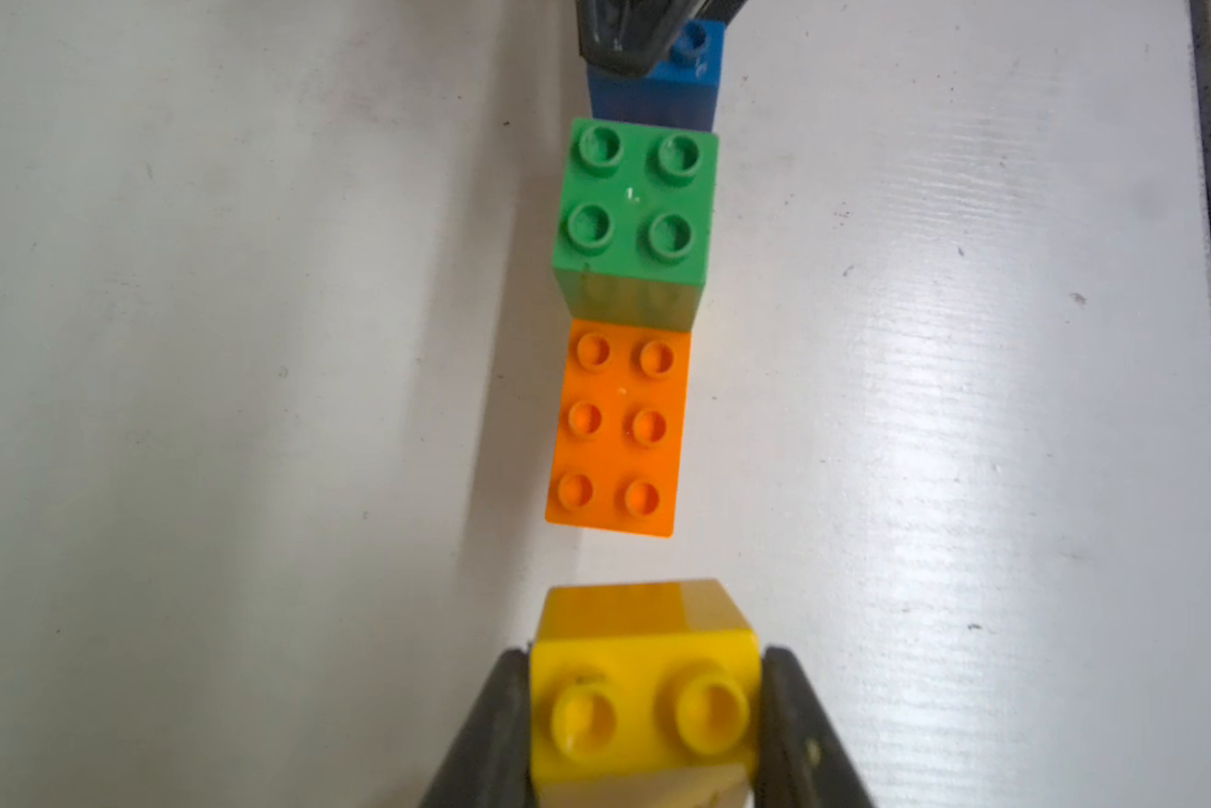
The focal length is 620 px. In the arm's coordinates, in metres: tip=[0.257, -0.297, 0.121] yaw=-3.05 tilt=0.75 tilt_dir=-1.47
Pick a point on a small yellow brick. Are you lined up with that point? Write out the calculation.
Small yellow brick: pixel (642, 707)
Going straight down, the gripper lands at: (649, 681)
Error right in the image ~ -0.001 m
Error up in the image ~ 0.000 m
Image right, in the arm's axes = (cos(yaw), sin(yaw)) = (cos(-3.05), sin(-3.05)) = (-0.996, -0.091)
Image up, in the arm's axes = (-sin(yaw), cos(yaw)) = (0.091, -0.996)
Move = error right * image right + error up * image up = -0.001 * (-0.996, -0.091) + 0.000 * (0.091, -0.996) = (0.001, 0.000) m
Target = tip + move = (0.257, -0.297) + (0.001, 0.000) = (0.258, -0.297) m
Distance to move = sqrt(0.001**2 + 0.000**2) = 0.001 m
Lined up (within 0.02 m)? 0.001 < 0.02, so yes
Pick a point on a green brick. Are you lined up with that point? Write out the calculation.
Green brick: pixel (635, 200)
Going straight down, the gripper lands at: (649, 681)
Error right in the image ~ -0.003 m
Error up in the image ~ 0.085 m
Image right, in the arm's axes = (cos(yaw), sin(yaw)) = (cos(-3.05), sin(-3.05)) = (-0.996, -0.091)
Image up, in the arm's axes = (-sin(yaw), cos(yaw)) = (0.091, -0.996)
Move = error right * image right + error up * image up = -0.003 * (-0.996, -0.091) + 0.085 * (0.091, -0.996) = (0.011, -0.084) m
Target = tip + move = (0.257, -0.297) + (0.011, -0.084) = (0.268, -0.381) m
Distance to move = sqrt(0.011**2 + (-0.084)**2) = 0.085 m
Lined up (within 0.02 m)? 0.085 >= 0.02, so no
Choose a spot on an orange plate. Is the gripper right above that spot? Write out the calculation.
Orange plate: pixel (616, 428)
Going straight down, the gripper lands at: (649, 681)
Error right in the image ~ -0.008 m
Error up in the image ~ 0.043 m
Image right, in the arm's axes = (cos(yaw), sin(yaw)) = (cos(-3.05), sin(-3.05)) = (-0.996, -0.091)
Image up, in the arm's axes = (-sin(yaw), cos(yaw)) = (0.091, -0.996)
Move = error right * image right + error up * image up = -0.008 * (-0.996, -0.091) + 0.043 * (0.091, -0.996) = (0.012, -0.042) m
Target = tip + move = (0.257, -0.297) + (0.012, -0.042) = (0.269, -0.339) m
Distance to move = sqrt(0.012**2 + (-0.042)**2) = 0.044 m
Lined up (within 0.02 m)? 0.044 >= 0.02, so no
